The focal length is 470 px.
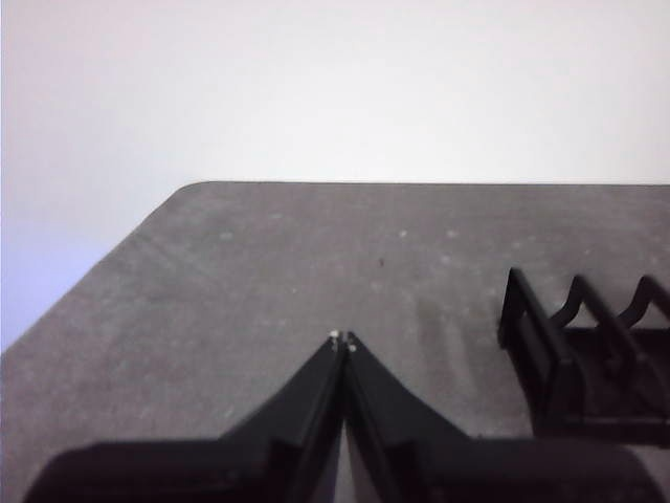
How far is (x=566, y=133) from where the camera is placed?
76.6cm

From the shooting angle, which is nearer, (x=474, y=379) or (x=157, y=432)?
(x=157, y=432)

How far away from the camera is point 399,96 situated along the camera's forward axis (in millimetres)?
752

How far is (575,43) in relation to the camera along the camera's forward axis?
0.70 m

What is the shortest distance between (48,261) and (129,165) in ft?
0.88

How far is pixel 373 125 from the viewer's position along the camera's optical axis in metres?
0.77

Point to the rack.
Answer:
(586, 362)

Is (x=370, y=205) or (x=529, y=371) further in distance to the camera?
(x=370, y=205)

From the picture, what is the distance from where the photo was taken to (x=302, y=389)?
0.317 feet

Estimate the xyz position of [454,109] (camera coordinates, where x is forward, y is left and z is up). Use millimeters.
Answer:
(757, -178, 227)

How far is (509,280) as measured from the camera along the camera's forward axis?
0.41 metres

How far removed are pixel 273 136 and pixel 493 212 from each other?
37.3cm

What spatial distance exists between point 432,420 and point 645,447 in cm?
33.7

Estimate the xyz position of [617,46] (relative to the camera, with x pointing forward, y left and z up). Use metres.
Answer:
(0.701, -0.403, 0.302)

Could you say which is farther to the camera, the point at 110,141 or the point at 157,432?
the point at 110,141

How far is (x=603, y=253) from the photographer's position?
1.933 feet

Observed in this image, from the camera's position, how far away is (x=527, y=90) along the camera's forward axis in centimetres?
73.8

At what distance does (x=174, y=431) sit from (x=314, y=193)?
19.07 inches
